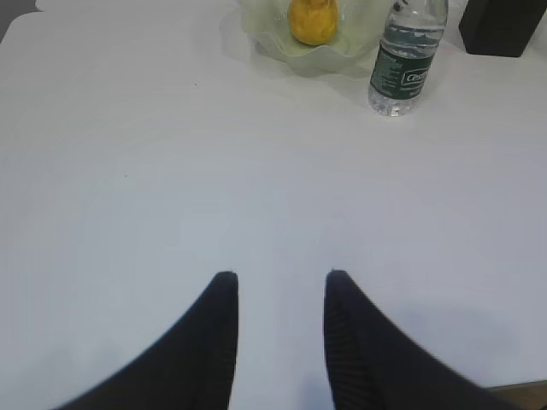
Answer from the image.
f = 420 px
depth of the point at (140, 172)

In camera coordinates, the point at (140, 172) has a depth of 43.6 cm.

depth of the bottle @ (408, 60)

In camera coordinates, the bottle @ (408, 60) has a depth of 43.8 cm.

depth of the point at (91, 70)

In camera coordinates, the point at (91, 70) has a depth of 54.2 cm.

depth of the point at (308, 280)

In camera coordinates, the point at (308, 280) has a depth of 36.3 cm.

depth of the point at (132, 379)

In camera coordinates, the point at (132, 379) has a depth of 7.0 cm.

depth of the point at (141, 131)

In camera coordinates, the point at (141, 131) has a depth of 47.3 cm.

